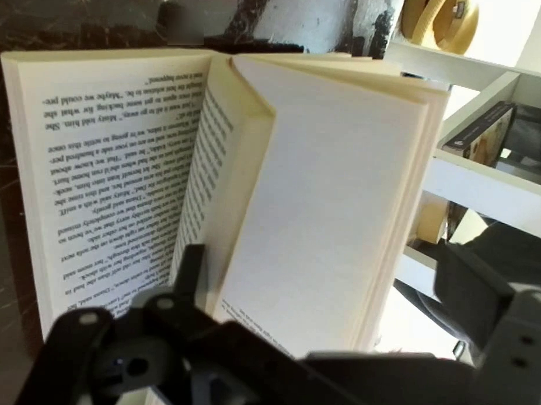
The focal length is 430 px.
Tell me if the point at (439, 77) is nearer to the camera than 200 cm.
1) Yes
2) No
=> 1
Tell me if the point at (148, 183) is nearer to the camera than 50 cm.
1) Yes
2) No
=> 1
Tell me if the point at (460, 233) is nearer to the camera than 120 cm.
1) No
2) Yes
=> 2
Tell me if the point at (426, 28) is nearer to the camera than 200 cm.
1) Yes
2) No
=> 1
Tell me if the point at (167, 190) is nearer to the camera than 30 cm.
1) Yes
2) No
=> 1
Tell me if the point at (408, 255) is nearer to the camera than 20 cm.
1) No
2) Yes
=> 1
